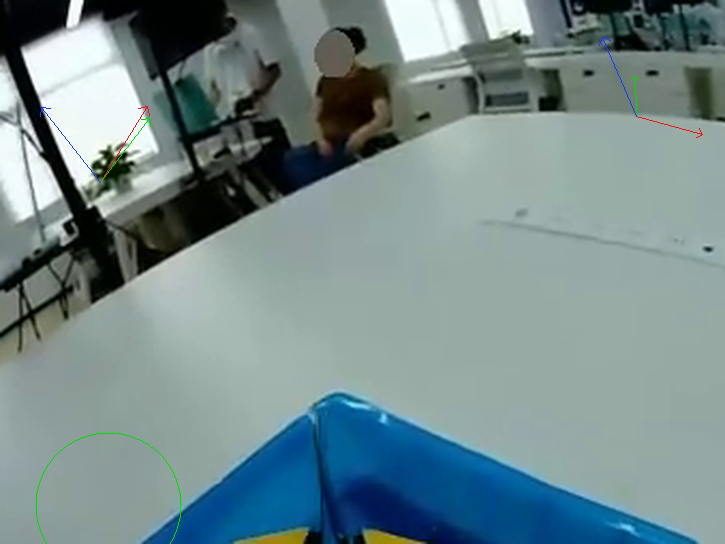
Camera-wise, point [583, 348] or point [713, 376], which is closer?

point [713, 376]

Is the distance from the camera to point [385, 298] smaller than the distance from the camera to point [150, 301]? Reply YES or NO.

YES

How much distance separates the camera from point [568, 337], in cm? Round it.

26

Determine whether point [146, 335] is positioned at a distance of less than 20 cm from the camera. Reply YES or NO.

NO

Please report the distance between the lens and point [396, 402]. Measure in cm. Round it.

26

